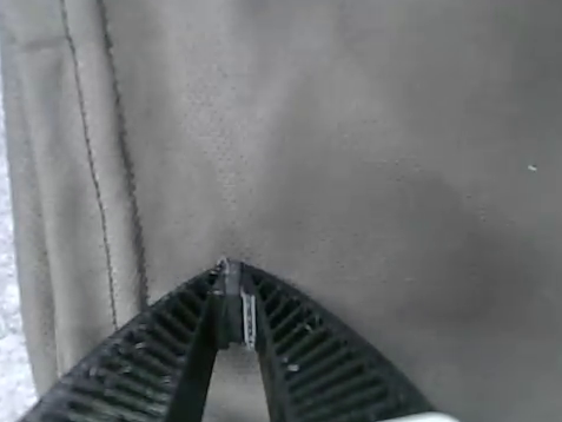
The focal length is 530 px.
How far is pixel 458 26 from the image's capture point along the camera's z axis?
12.5 cm

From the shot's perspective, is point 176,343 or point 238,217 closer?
point 176,343

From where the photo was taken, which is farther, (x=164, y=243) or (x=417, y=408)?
(x=164, y=243)

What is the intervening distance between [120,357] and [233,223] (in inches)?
1.70

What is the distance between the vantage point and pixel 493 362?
15.1 cm

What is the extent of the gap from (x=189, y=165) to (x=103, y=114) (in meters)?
0.02

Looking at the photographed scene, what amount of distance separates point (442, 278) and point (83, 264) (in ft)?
0.31

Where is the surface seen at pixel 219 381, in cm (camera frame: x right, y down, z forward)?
(-1.7, 4.7, 14.9)

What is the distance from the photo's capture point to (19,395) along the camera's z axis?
5.11 inches

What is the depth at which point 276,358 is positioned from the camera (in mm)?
112

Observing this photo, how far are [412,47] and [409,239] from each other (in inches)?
1.89

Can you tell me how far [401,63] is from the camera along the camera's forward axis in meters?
0.13

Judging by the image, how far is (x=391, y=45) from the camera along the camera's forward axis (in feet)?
0.41

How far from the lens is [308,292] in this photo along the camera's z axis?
0.469 ft

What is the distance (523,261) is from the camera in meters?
0.14

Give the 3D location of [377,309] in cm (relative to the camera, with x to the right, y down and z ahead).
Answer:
(2.6, 2.6, 14.5)

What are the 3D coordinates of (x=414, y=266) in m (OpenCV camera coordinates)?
(0.035, 0.015, 0.142)

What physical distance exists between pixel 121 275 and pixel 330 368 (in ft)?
0.20

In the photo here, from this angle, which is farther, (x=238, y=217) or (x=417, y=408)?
(x=238, y=217)

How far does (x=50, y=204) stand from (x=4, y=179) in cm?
1.8

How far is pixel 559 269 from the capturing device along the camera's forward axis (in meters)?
0.14
